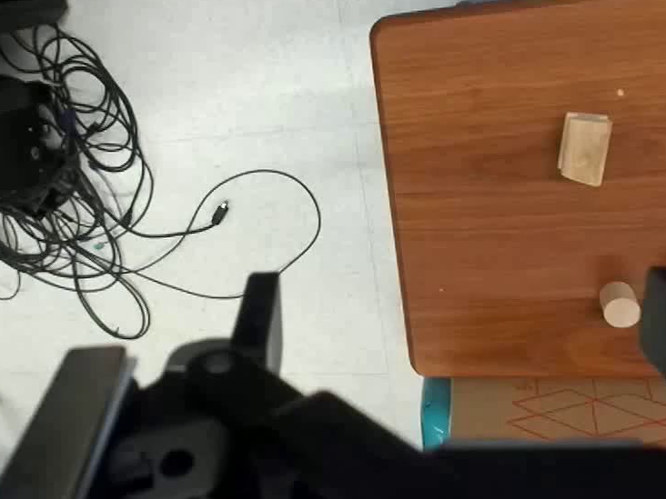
- What's the z-distance of the point at (209, 374) from the camera? Tell me briefly.
- Depth: 11 centimeters.
- please estimate depth for the point at (452, 75)
Tell me briefly.
- 55 centimeters from the camera.
- I want to know how far the point at (389, 110) is from the point at (52, 431). Tell me briefly.
- I'd say 50 centimeters.
